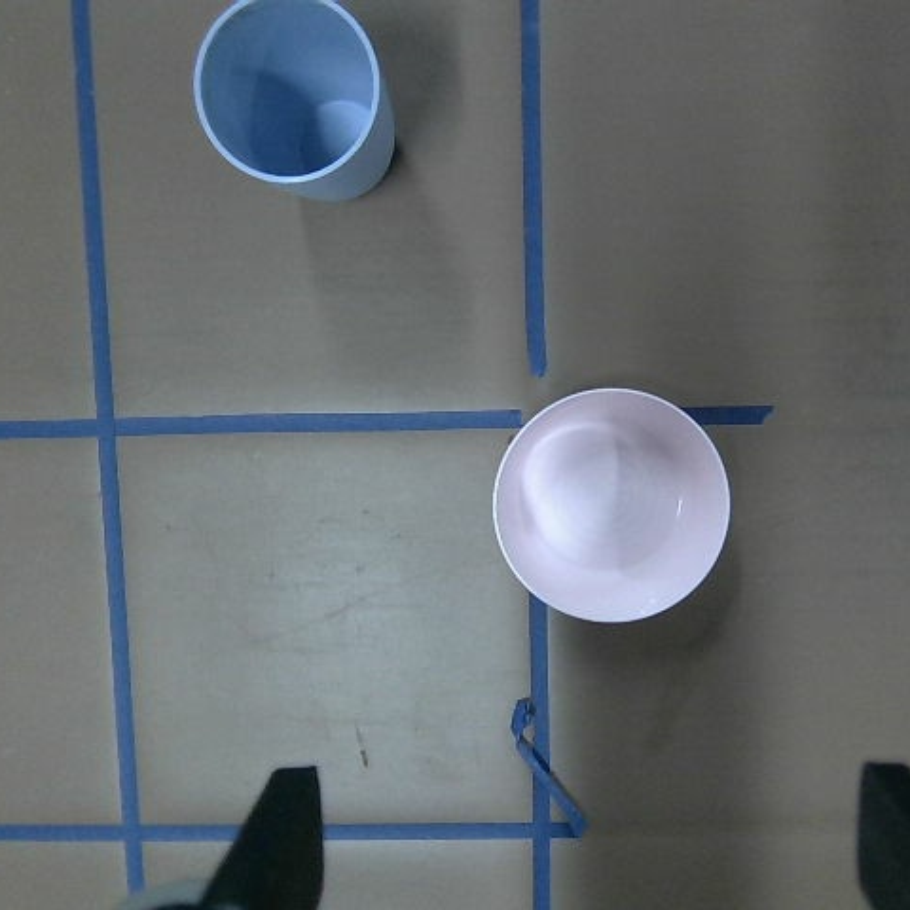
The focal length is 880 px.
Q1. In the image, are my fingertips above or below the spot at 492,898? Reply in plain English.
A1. The fingertips appear above the spot at 492,898 in the image.

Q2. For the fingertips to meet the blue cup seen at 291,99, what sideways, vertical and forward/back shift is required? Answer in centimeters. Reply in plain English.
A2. Should be 13.2 cm left, 20.8 cm up and 30.7 cm forward.

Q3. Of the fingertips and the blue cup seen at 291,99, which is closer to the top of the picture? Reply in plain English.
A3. The blue cup seen at 291,99 is nearer the top of the picture than the fingertips.

